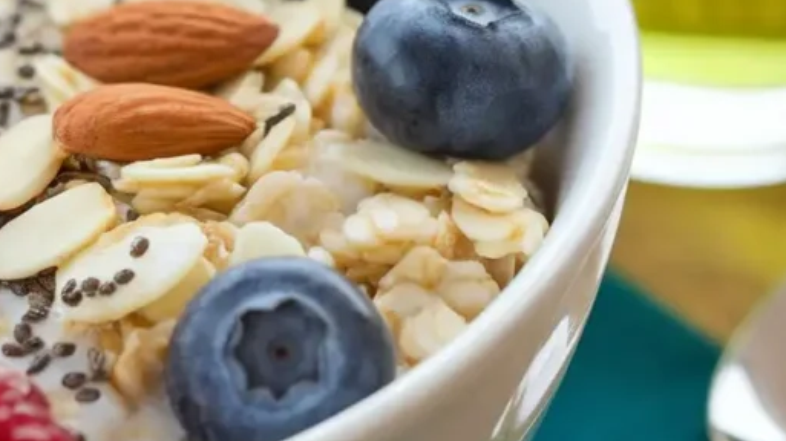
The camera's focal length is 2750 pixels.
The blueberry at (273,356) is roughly 1.8 cm across.
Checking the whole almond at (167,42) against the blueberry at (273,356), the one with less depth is the blueberry.
